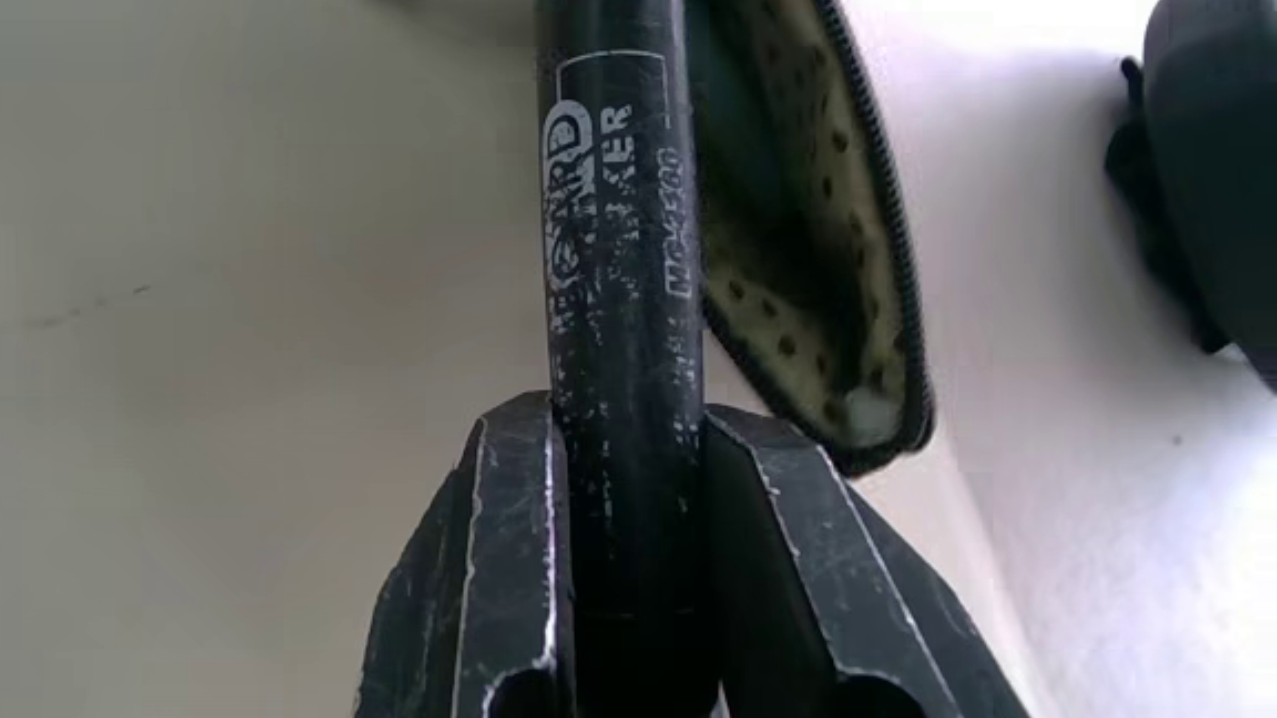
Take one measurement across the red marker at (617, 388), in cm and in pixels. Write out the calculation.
Physical span ≈ 1.5 cm
Endpoints: (552, 392), (701, 384)
Span in the image = sqrt((701 - 552)^2 + (392 - 384)^2) = 149 px
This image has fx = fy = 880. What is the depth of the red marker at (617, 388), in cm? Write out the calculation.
Distance = focal length * physical span / span in the image = 880 * 1.5 / 149 = 8.9 cm
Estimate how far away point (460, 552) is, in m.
0.065
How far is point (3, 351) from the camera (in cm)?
15.0
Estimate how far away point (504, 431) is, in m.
0.085
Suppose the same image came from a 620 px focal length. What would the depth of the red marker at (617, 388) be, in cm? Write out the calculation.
Distance = focal length * physical span / span in the image = 620 * 1.5 / 149 = 6.2 cm
